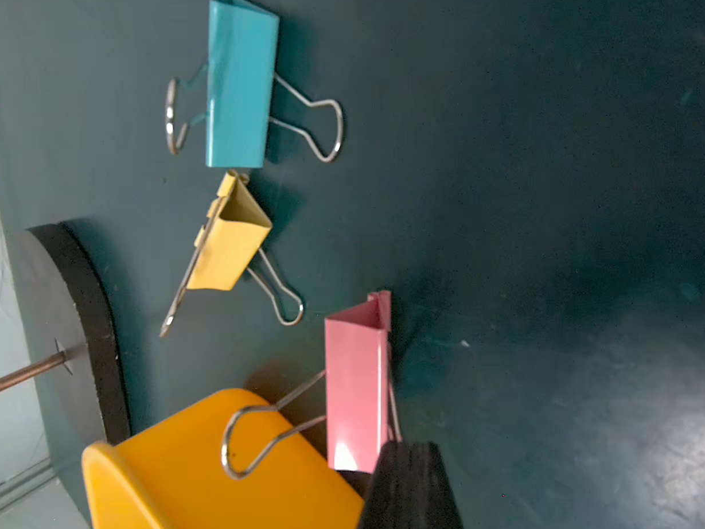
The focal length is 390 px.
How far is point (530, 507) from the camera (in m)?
0.13
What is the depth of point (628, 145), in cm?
8.7
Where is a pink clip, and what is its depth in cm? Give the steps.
Position in the image: (357, 330)
Edges: (357, 305), (357, 470)
Apparent span = 470 - 305 = 165 px
Physical span ≈ 5.1 cm
Distance = focal length * physical span / apparent span = 390 * 5.1 / 165 = 12.1 cm
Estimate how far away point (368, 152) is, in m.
0.13
